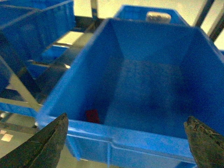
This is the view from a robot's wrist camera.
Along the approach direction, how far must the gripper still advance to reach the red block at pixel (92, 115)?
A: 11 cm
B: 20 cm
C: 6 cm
B: 20 cm
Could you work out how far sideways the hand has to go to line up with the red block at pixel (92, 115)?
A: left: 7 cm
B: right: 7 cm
A: left: 7 cm
